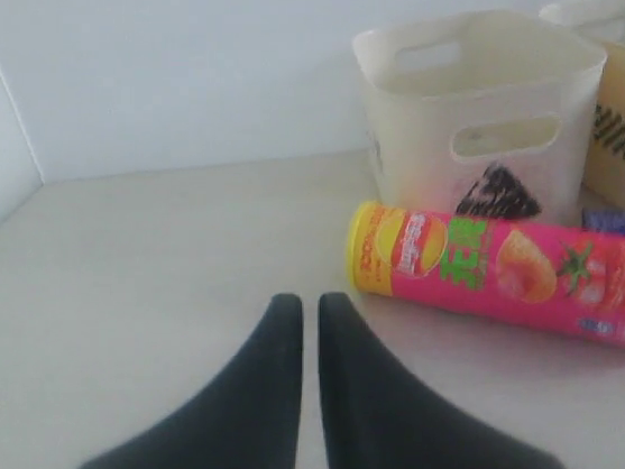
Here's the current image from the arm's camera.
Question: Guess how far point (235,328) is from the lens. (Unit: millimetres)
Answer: It's roughly 445 millimetres from the lens.

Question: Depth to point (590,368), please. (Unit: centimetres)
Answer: Maybe 36.7 centimetres.

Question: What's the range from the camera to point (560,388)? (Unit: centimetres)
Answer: Approximately 35.8 centimetres.

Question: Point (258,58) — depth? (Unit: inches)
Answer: It's roughly 25.5 inches from the lens.

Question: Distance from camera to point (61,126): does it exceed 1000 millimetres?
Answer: Nope.

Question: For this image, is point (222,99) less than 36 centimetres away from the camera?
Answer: Nope.

